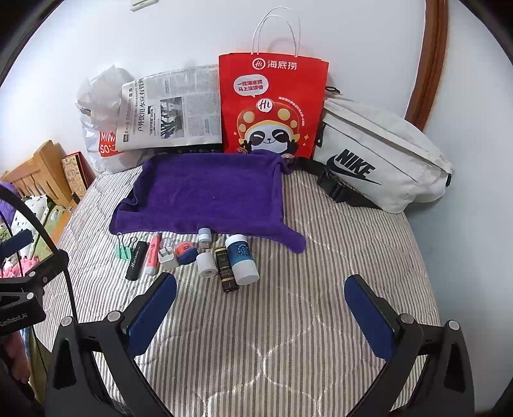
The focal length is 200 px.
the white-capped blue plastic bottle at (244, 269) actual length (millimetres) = 81
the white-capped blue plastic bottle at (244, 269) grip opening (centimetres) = 3.3
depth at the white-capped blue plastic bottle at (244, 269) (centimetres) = 27.8
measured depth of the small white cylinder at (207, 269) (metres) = 0.282
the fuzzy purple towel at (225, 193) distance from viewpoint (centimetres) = 41.5
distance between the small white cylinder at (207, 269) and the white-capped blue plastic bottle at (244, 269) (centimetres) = 5.7
